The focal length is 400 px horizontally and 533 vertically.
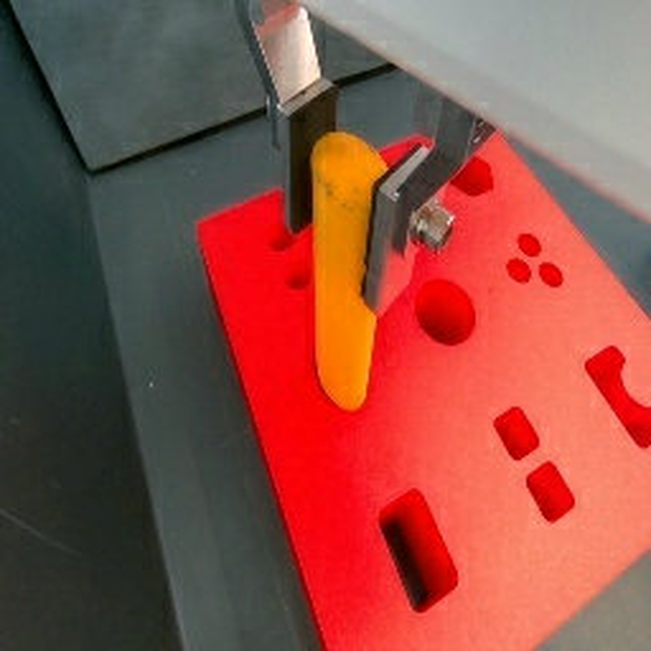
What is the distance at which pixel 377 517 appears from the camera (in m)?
0.18

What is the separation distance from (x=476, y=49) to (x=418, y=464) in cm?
15.4

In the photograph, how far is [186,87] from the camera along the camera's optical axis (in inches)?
13.50

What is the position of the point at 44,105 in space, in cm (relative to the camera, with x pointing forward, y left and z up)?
(31.3, 21.7, 13.3)

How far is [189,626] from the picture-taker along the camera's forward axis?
0.669 feet

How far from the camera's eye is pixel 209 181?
0.34 m

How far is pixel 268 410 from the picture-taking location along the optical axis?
202mm

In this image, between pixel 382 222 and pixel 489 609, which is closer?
pixel 382 222

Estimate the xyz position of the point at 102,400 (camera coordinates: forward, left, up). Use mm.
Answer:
(227, 123, -31)

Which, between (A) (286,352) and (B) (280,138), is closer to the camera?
(B) (280,138)

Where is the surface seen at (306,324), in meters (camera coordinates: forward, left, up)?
(0.224, 0.006, 0.002)

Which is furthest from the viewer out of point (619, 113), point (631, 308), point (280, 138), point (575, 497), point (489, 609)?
point (631, 308)

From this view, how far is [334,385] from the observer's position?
19.3cm

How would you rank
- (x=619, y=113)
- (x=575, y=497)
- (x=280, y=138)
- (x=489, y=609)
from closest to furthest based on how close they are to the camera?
1. (x=619, y=113)
2. (x=280, y=138)
3. (x=489, y=609)
4. (x=575, y=497)

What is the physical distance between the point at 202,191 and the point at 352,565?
0.830 feet

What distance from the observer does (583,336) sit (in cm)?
22.7

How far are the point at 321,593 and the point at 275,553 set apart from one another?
58 mm

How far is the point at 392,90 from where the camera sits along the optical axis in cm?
39.6

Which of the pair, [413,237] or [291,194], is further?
[291,194]

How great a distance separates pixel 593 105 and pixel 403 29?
0.111 ft

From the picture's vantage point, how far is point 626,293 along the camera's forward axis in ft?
0.79

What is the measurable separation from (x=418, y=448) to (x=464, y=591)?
50mm

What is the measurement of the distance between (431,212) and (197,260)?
8.99 inches
